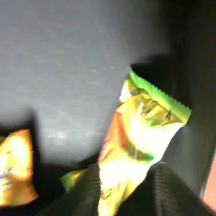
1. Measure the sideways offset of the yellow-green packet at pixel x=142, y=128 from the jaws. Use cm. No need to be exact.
right by 1 cm
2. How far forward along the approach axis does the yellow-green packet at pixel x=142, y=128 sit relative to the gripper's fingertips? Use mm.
38 mm
